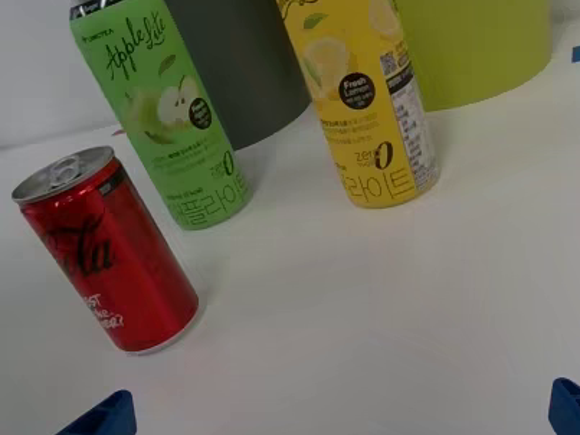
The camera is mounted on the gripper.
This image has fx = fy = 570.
- camera to the can distance pls
Report lengths in cm. Number only.
= 27.9
- What is the longest dimension of the can in cm? Number only.
= 11.1
- Measure the width of the can from the image. Report lengths in cm. Number only.
= 5.1
